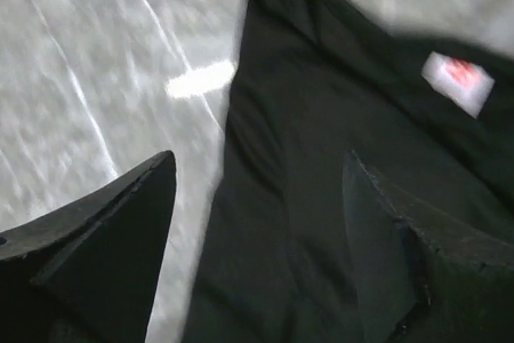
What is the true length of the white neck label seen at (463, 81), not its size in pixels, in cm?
4 centimetres.

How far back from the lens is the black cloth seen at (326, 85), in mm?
296 millimetres.

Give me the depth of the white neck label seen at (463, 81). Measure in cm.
27 centimetres.

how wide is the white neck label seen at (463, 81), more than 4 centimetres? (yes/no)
No.

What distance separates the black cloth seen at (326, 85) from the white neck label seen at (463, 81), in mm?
84 millimetres.

